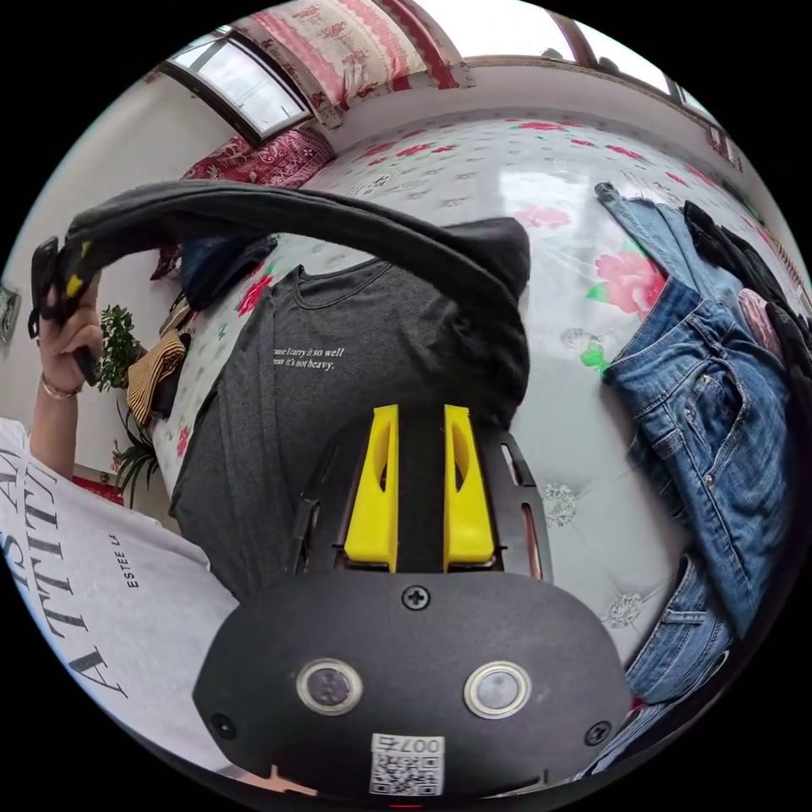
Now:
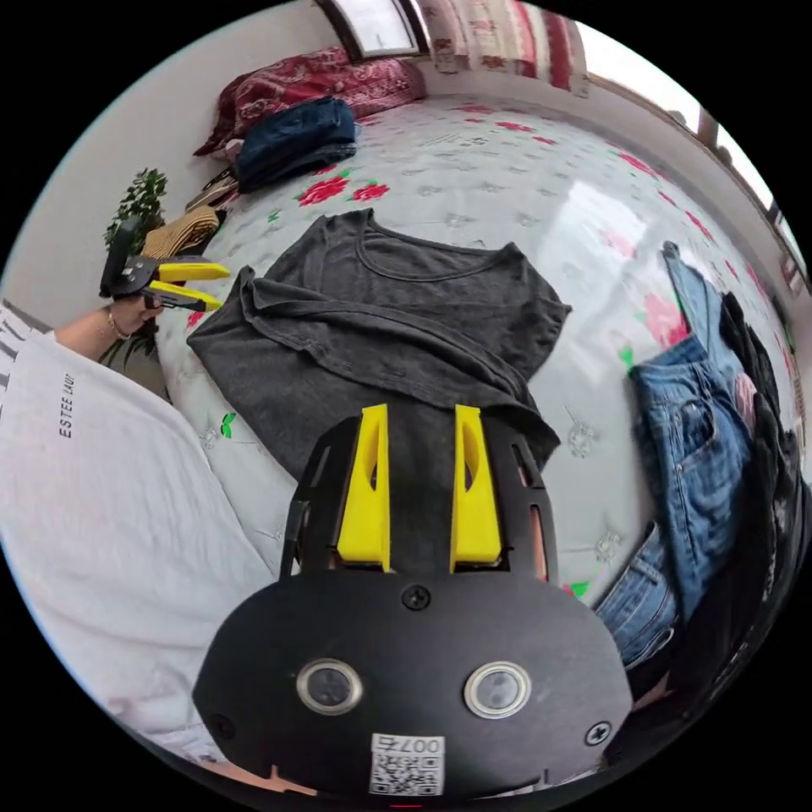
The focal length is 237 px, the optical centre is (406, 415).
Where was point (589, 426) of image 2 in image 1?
[562, 481]
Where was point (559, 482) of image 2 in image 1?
hidden
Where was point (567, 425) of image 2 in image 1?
hidden
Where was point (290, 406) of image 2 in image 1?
[256, 528]
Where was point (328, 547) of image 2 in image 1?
on the gripper
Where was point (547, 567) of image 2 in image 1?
on the gripper
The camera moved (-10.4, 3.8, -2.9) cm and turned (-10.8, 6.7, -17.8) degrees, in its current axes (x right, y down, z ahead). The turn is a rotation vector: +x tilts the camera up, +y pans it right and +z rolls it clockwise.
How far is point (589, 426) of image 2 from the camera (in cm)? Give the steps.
Match in image 1: (562, 481)
Lens distortion: too large to triangulate
Depth ≈ 20.3 cm
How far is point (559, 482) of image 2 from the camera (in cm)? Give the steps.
Match in image 1: hidden, so can't triangulate
Depth ≈ 20.0 cm
